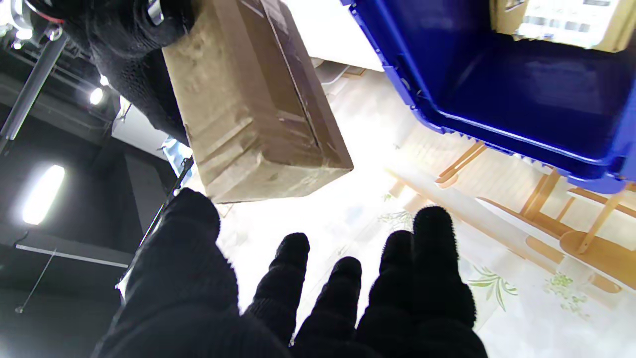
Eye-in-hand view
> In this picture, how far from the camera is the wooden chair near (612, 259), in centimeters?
45.8
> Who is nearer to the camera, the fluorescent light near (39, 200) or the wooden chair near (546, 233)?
wooden chair
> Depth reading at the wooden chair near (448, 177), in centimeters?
61.3
